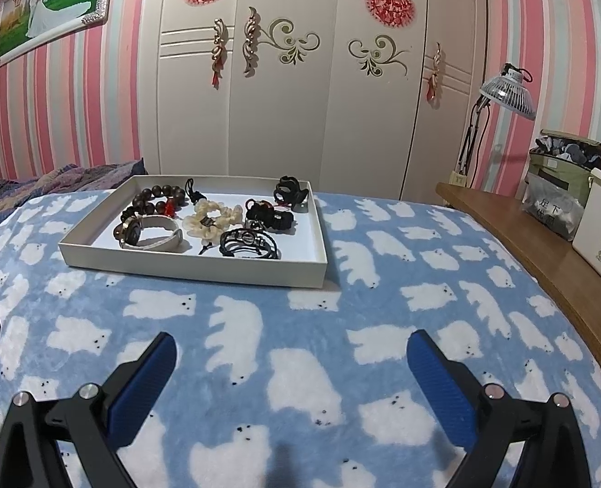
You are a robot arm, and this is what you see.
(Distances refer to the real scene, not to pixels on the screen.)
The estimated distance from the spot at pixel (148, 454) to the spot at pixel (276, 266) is 20.6 cm.
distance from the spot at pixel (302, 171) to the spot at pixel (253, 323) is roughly 101.9 cm
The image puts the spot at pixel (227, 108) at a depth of 100.3 cm.
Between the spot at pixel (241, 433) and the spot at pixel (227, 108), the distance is 110.8 cm.
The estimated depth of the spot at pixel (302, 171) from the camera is 118.8 cm.
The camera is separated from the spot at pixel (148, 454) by 12.6 cm.
